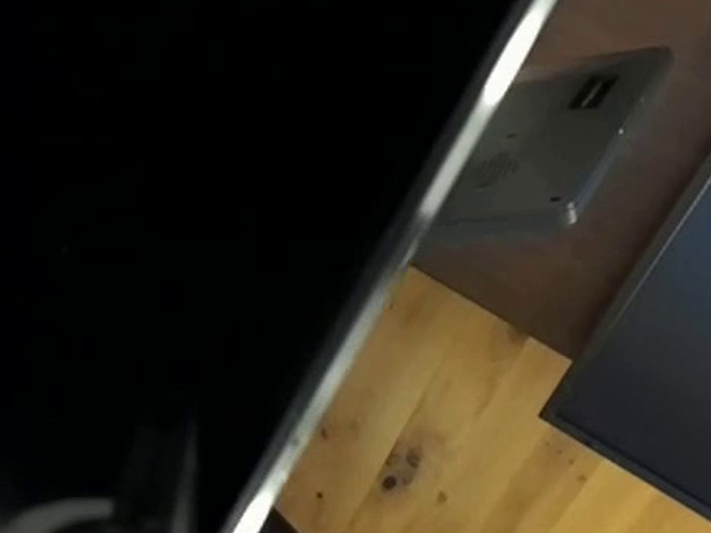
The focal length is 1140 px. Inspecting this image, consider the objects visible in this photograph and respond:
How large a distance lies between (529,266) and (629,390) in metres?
0.226

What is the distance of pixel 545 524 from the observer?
2361 millimetres

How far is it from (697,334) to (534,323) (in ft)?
0.834

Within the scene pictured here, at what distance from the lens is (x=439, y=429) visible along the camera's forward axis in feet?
7.920

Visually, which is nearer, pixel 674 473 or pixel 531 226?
pixel 531 226

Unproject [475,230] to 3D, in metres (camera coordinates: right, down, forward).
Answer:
(0.066, -0.019, 0.636)

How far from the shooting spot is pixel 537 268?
1.678 m

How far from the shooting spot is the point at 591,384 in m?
1.653

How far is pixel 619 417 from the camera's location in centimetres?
164.1

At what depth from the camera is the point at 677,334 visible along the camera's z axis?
155.3 cm

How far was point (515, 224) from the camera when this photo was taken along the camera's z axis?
618 millimetres

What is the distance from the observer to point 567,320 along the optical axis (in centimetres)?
167.6

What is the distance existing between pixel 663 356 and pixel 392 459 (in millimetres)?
1035

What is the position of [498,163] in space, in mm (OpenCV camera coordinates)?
(84, -61, 685)

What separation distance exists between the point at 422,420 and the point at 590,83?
1.725m

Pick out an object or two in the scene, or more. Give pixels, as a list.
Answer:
- screen (251,48)
